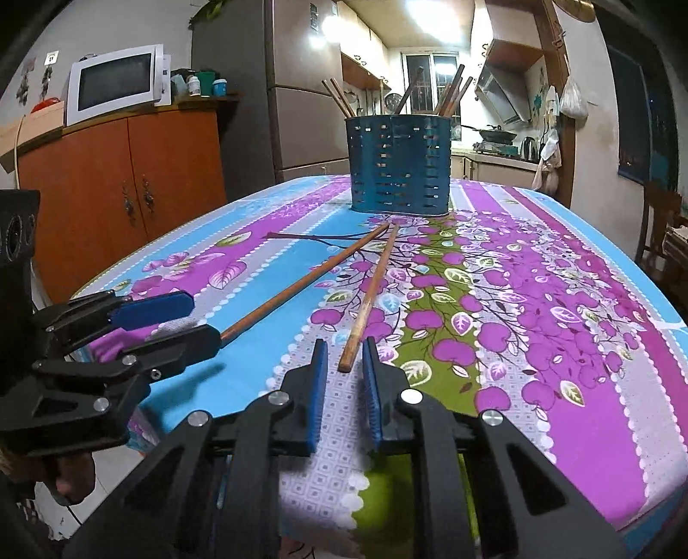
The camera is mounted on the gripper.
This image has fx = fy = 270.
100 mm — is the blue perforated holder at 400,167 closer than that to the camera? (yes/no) No
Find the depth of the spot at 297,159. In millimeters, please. About 981 mm
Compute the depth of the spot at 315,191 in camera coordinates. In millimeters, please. About 550 mm
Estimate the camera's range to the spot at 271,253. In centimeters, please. About 26.5 cm
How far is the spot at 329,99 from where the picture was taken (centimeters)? About 105.6 cm
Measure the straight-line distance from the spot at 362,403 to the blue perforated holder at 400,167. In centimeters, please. About 30.1 cm
